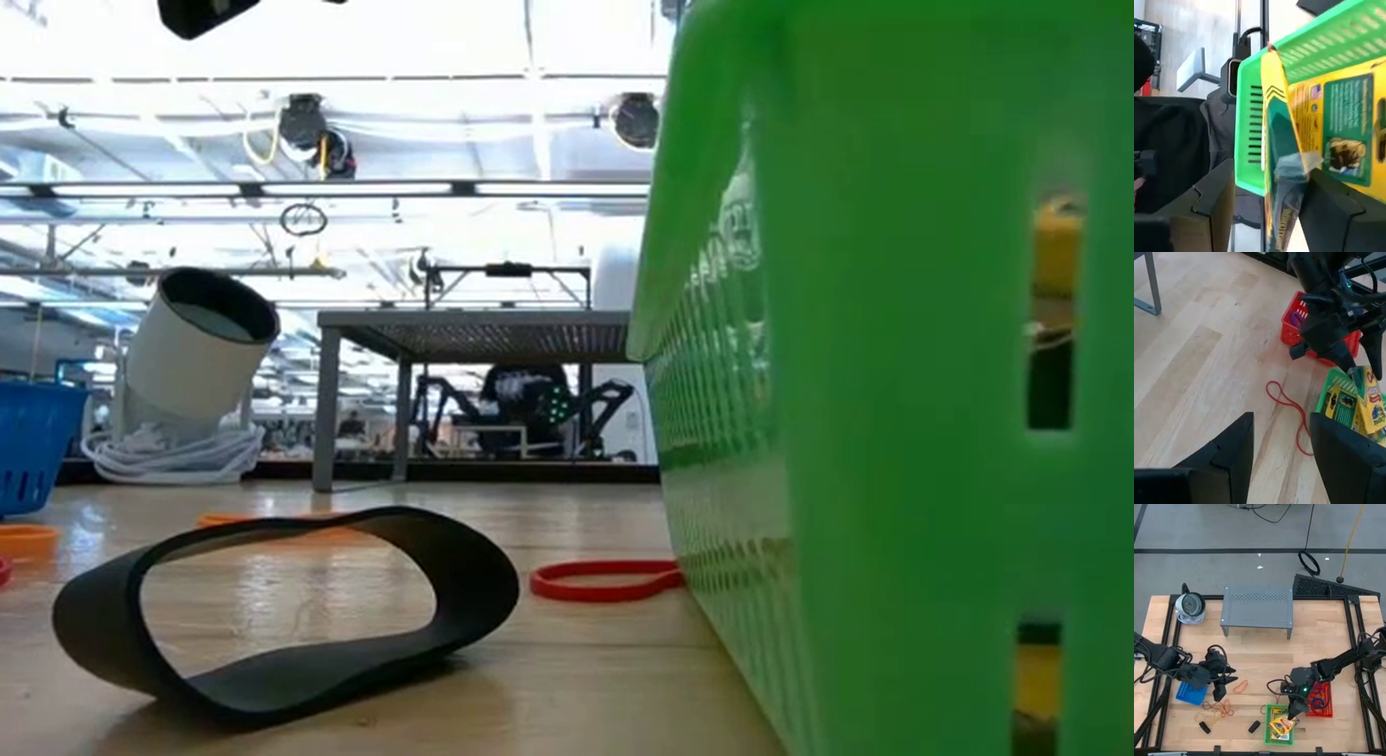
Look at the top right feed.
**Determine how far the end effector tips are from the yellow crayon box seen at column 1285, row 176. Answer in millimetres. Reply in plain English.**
The yellow crayon box seen at column 1285, row 176 sits 33 millimetres from the gripper's fingertips.

